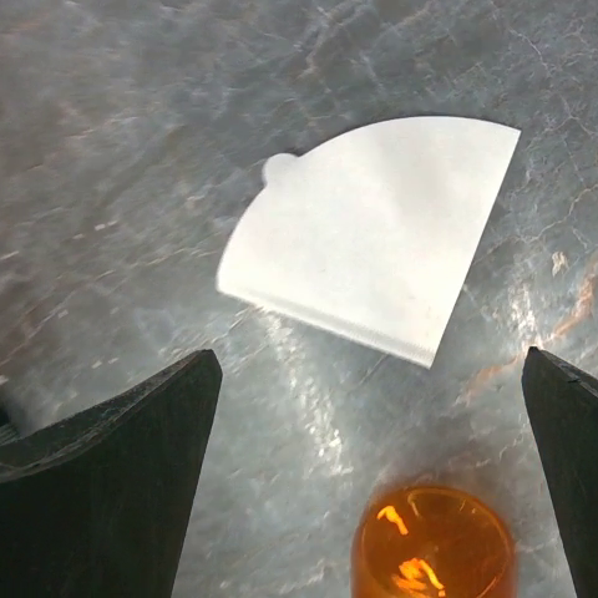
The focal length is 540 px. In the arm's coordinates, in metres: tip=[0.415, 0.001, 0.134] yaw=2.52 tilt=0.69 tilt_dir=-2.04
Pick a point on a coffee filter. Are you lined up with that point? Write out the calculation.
Coffee filter: at (374, 237)
Going straight down, the gripper lands at: (402, 286)
Error right in the picture ~ -0.013 m
Error up in the picture ~ 0.024 m
Picture right, in the arm's axes = (cos(yaw), sin(yaw)) = (cos(2.52), sin(2.52)) = (-0.813, 0.582)
Picture up, in the arm's axes = (-sin(yaw), cos(yaw)) = (-0.582, -0.813)
Move = error right * picture right + error up * picture up = -0.013 * (-0.813, 0.582) + 0.024 * (-0.582, -0.813) = (-0.003, -0.027) m
New position = tip + move = (0.415, 0.001) + (-0.003, -0.027) = (0.412, -0.026) m
Length of the move = sqrt((-0.003)**2 + (-0.027)**2) = 0.027 m
Lined up (within 0.02 m)? 0.027 >= 0.02, so no
